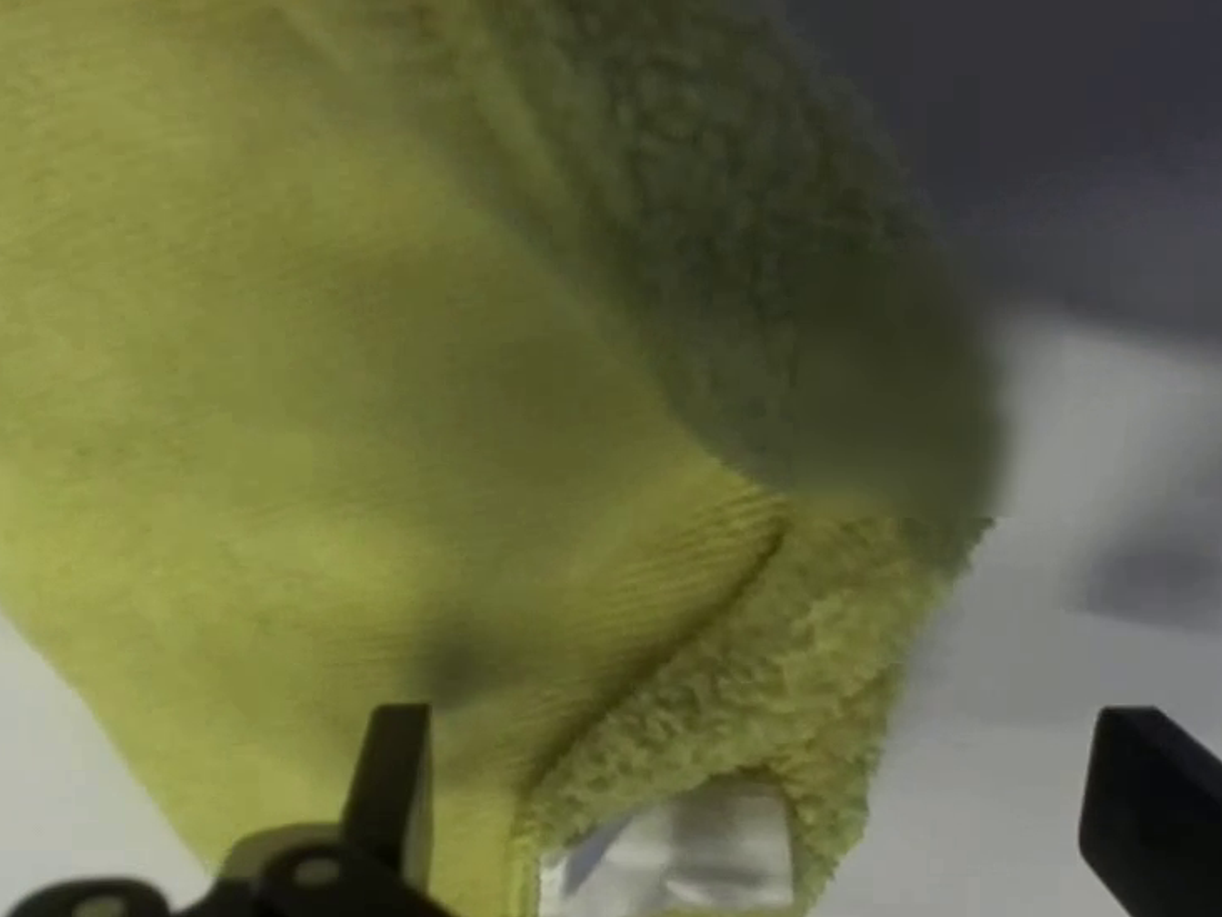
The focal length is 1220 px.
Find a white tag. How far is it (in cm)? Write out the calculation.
Position in the image: (685, 854)
Edge pixels: (543, 871), (790, 840)
Apparent size = √((790 − 543)² + (871 − 840)²) = 249 px
Real size ≈ 3.5 cm
Depth = focal length × real size / apparent size = 1220 × 3.5 / 249 = 17.1 cm
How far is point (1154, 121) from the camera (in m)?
0.13
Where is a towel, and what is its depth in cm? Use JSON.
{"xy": [161, 386], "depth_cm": 15.5}
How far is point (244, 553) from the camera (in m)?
0.17
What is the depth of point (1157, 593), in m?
0.18
